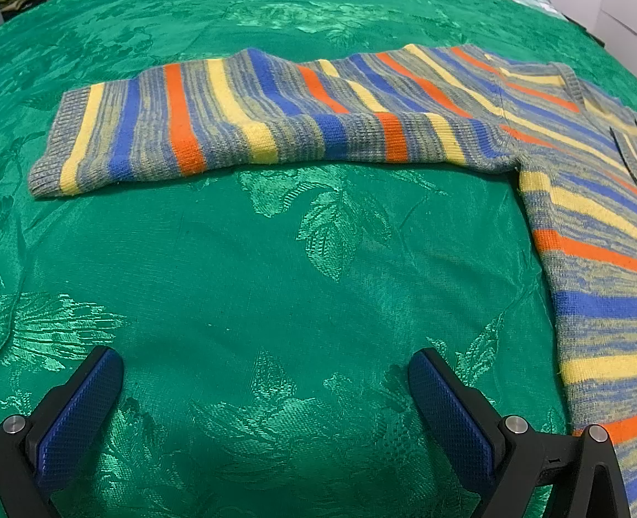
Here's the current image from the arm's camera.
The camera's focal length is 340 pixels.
Query: how about the spot at pixel 12,208, is it farther than 0.2 m from the camera
Reply YES or NO.
Result: NO.
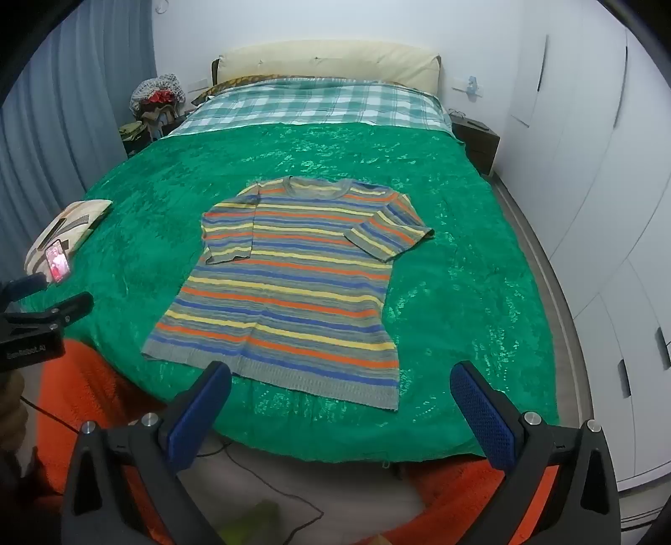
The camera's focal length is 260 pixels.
Query: how about the spot at pixel 453,340, is it farther than 0.6 m from the camera
Reply YES or NO.
Result: NO.
